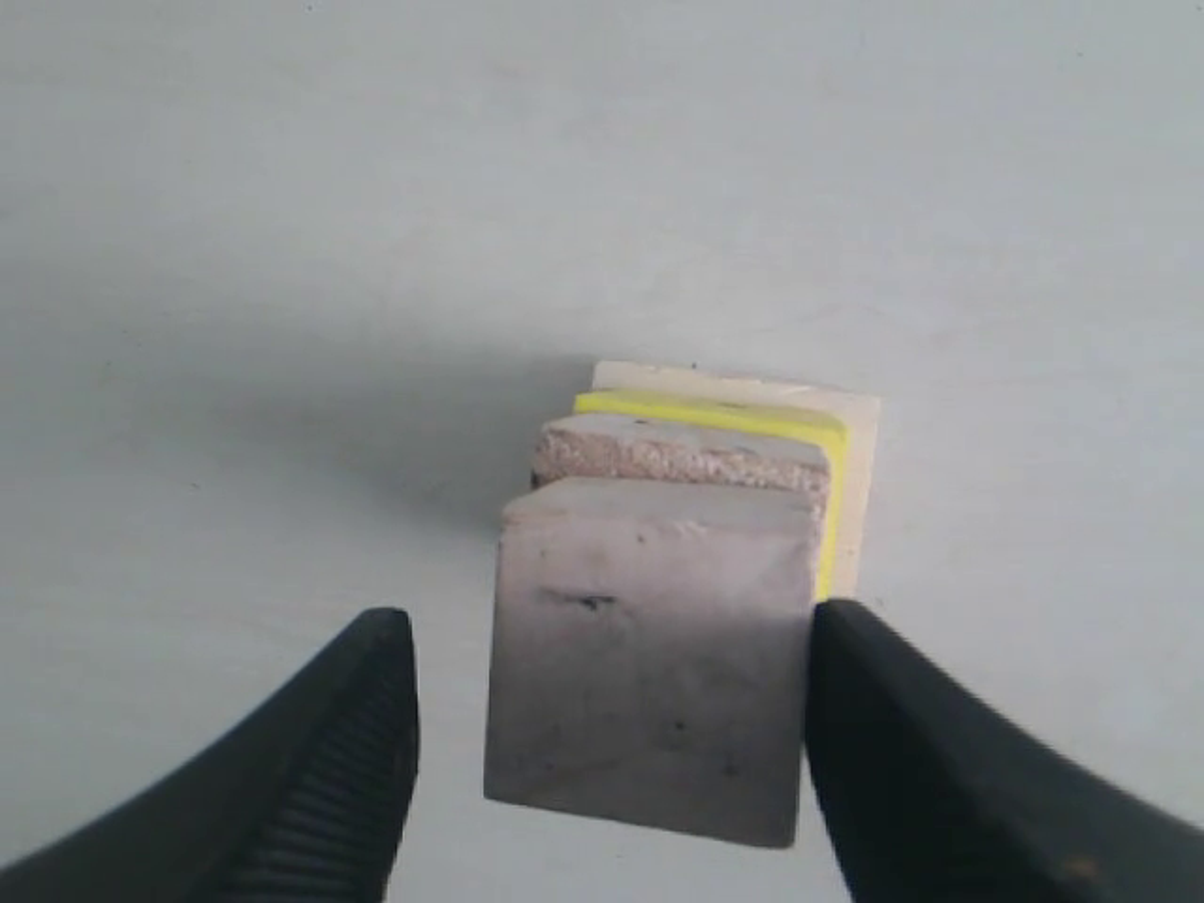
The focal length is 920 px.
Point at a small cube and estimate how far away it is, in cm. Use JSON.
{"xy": [653, 602], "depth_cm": 11.3}
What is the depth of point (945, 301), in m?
0.320
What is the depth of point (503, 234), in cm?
35.6
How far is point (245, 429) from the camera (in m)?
0.386
